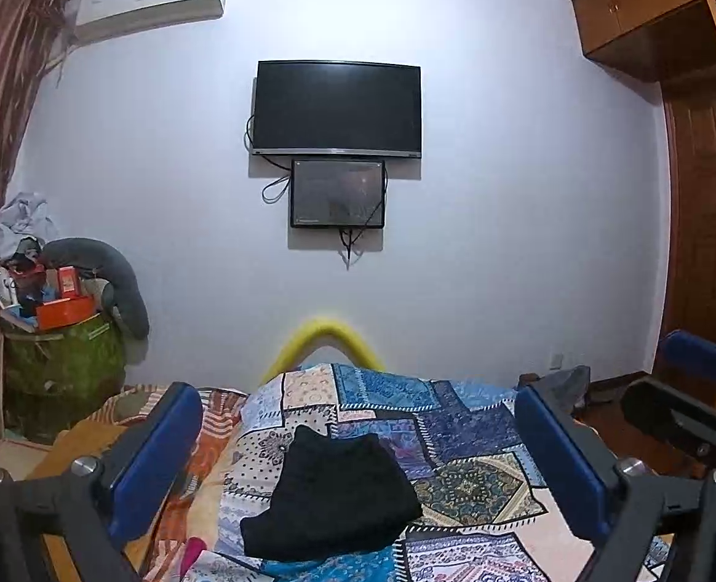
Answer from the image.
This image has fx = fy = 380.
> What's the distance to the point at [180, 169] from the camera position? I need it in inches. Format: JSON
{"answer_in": 57.8}
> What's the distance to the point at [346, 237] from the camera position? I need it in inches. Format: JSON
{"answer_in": 63.7}
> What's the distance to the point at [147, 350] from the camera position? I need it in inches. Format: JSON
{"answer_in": 62.5}
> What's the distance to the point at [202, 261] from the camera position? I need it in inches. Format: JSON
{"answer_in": 61.2}
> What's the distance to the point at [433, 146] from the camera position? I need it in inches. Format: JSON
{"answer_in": 62.5}
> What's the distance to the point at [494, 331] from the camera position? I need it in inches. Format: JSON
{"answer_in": 70.7}
